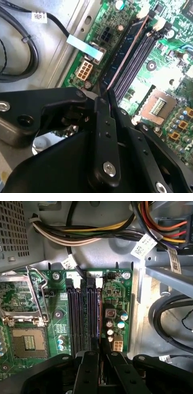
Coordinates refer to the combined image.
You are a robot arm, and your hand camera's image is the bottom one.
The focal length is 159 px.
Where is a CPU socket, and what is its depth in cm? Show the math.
Location: (28, 343)
Endpoints: (13, 343), (46, 343)
Size in pixels = 46 − 13 = 33 px
True size ≈ 4.0 cm
Depth = focal length × true size / size in pixels = 159 × 4.0 / 33 = 19.3 cm
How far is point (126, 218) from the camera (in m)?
0.154
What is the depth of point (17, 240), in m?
0.109
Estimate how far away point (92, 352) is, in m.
0.128
